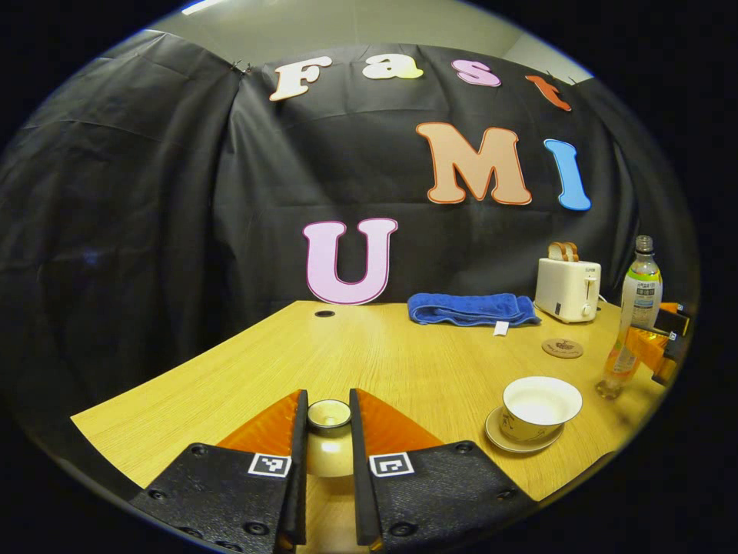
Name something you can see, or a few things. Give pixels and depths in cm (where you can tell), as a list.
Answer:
- pale wooden table [377,361]: 35.9 cm
- white toaster [566,289]
- folded blue towel [473,310]: 53.8 cm
- teacup lid [329,415]
- coaster [562,348]

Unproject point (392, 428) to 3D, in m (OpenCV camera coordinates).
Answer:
(0.014, 0.080, 0.097)

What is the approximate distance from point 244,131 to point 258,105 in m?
0.16

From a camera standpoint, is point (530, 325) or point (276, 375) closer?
point (276, 375)

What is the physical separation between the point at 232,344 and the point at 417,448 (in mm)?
404

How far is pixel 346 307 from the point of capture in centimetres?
70.7

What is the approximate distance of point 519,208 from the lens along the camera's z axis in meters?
0.63

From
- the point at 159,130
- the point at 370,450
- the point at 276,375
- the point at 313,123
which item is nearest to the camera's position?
the point at 370,450

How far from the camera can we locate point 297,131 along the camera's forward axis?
28.01 inches

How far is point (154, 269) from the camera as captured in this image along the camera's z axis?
464 mm

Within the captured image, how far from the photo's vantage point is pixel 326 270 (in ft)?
2.49

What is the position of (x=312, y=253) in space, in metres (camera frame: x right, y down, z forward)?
(-0.176, -0.085, 0.758)

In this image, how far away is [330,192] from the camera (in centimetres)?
73.5

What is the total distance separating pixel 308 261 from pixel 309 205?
205 mm

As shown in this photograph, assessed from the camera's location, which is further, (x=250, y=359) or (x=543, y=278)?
(x=543, y=278)

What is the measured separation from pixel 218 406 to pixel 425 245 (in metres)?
0.66

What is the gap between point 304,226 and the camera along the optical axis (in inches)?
29.60

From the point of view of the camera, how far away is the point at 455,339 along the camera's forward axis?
434mm
